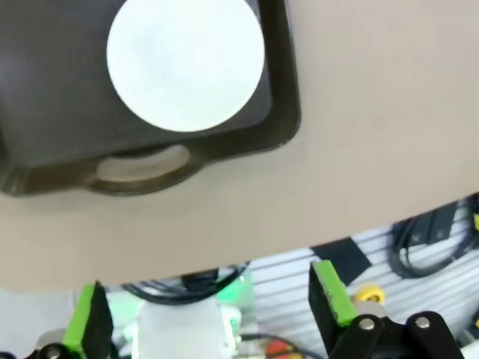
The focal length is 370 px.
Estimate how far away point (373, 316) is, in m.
0.09
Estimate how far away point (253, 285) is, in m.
0.56
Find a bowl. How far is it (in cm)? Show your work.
Position in the image: (186, 54)
Edge pixels: (106, 53), (264, 53)
Apparent span = 264 − 106 = 158 px
Real span ≈ 11.4 cm
Distance from the camera = focal length × real span ÷ apparent span = 370 × 11.4 ÷ 158 = 26.7 cm
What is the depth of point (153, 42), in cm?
25.7
